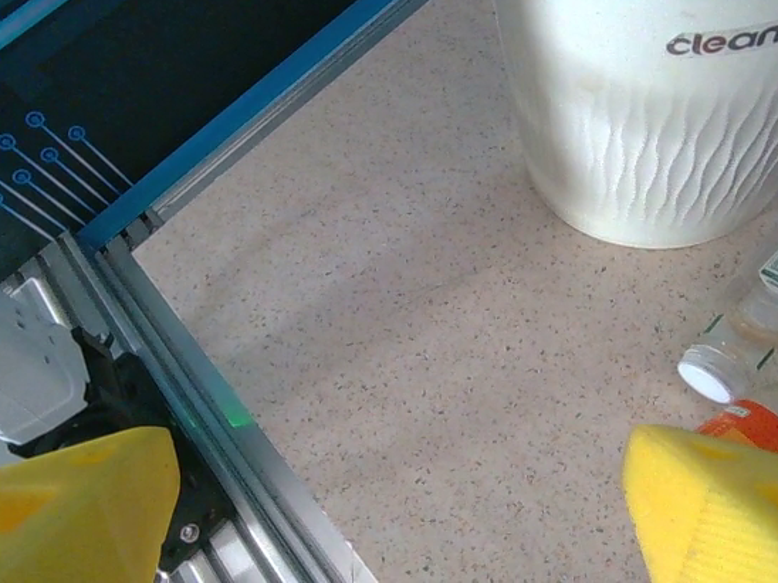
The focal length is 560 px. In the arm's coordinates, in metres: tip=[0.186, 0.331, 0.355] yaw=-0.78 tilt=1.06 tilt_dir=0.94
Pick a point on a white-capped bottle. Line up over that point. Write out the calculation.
White-capped bottle: at (771, 301)
Spot straight below the gripper: (523, 569)
Gap right in the picture ~ 0.185 m
Gap up in the picture ~ 0.149 m
Picture right, in the arm's axes = (cos(yaw), sin(yaw)) = (cos(-0.78), sin(-0.78)) = (0.711, -0.703)
Picture up, in the arm's axes = (-sin(yaw), cos(yaw)) = (0.703, 0.711)
Move = gap right * picture right + gap up * picture up = 0.185 * (0.711, -0.703) + 0.149 * (0.703, 0.711) = (0.236, -0.024) m
Target = tip + move = (0.186, 0.331) + (0.236, -0.024) = (0.422, 0.307) m
Distance to move = sqrt(0.236**2 + (-0.024)**2) = 0.237 m
Already lined up (within 0.02 m)? 0.237 >= 0.02, so no
